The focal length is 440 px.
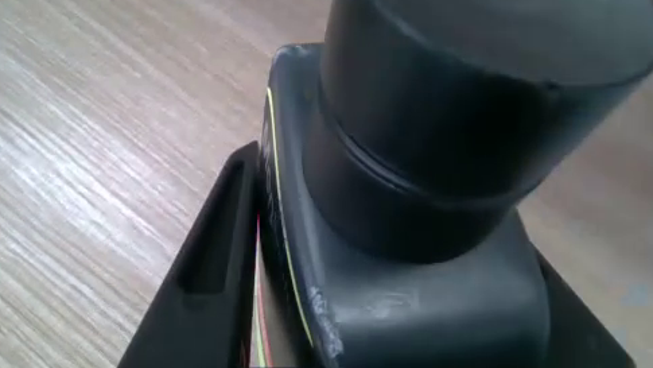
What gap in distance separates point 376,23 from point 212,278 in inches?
2.14

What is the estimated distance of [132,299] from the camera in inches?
6.89

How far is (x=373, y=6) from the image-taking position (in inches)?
1.85

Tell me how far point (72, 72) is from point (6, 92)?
0.031m

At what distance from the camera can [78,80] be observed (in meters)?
0.216

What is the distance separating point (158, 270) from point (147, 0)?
16.6 cm

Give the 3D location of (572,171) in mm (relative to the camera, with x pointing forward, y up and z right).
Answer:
(272, 8, 148)

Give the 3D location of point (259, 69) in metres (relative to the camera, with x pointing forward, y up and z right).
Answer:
(0.251, 0.066, -0.039)

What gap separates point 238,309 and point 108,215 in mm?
140

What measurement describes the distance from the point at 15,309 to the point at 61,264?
22mm

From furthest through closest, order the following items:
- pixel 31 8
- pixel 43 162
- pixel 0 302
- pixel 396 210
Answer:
1. pixel 31 8
2. pixel 43 162
3. pixel 0 302
4. pixel 396 210

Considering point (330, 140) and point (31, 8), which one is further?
point (31, 8)

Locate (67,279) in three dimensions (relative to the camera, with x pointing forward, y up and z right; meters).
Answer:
(0.172, -0.039, -0.105)

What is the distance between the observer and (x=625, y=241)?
0.832ft

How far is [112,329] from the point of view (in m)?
0.168

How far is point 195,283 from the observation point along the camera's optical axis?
0.079 m

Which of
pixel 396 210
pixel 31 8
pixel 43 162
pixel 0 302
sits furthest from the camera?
pixel 31 8

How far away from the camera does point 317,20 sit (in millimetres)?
284

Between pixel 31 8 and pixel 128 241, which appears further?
pixel 31 8

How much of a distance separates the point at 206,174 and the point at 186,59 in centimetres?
7.4

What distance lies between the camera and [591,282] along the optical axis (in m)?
0.234

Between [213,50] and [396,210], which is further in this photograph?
[213,50]

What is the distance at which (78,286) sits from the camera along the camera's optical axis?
17.2 centimetres
